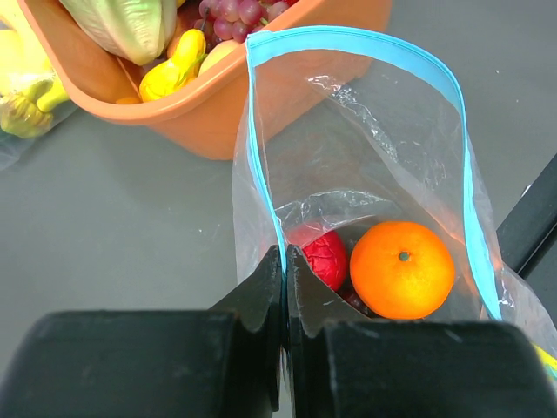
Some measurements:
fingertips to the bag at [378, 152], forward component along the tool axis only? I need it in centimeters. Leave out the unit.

17.2

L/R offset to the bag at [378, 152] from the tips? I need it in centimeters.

right: 8.9

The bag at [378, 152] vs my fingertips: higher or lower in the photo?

higher

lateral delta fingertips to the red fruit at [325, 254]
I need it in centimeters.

right: 3.3

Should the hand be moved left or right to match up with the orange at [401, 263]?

right

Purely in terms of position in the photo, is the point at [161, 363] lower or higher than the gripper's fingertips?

lower

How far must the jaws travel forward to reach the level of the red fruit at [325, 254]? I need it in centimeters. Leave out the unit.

6.7

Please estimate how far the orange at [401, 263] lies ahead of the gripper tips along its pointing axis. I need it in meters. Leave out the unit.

0.043

